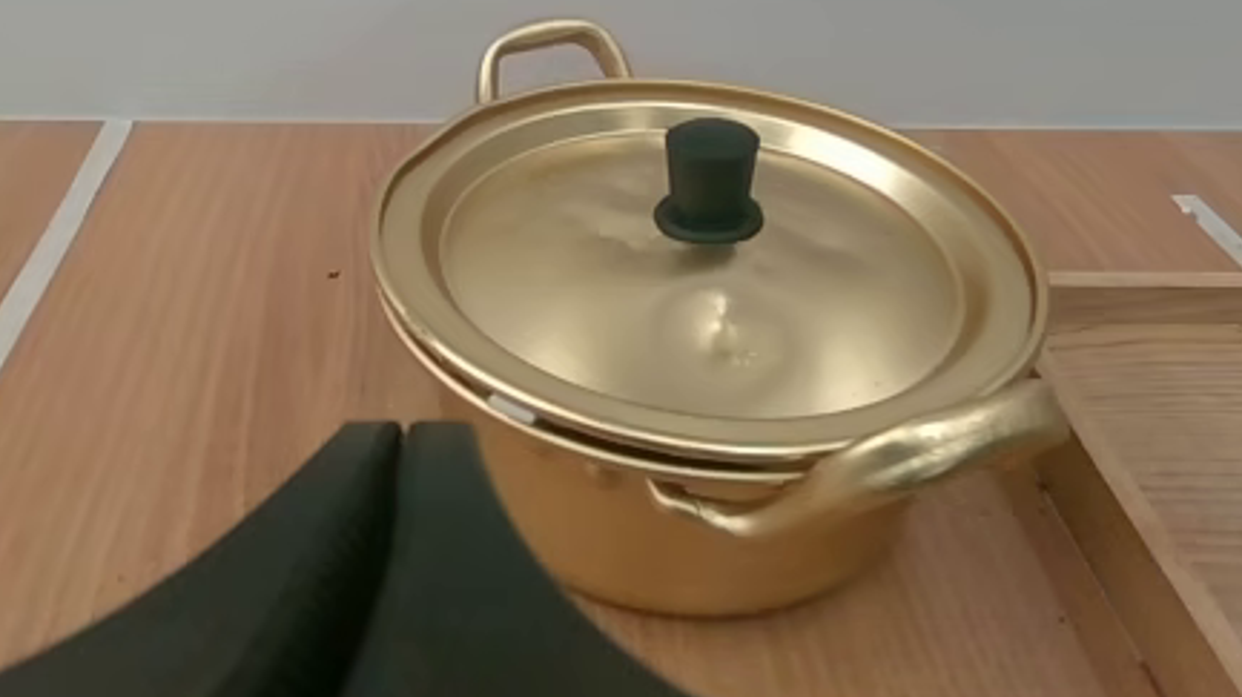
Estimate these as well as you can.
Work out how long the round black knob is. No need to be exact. 3 centimeters
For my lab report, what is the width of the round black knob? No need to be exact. 2 centimeters
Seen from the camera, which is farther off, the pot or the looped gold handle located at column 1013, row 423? the pot
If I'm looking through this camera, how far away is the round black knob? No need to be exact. 28 centimeters
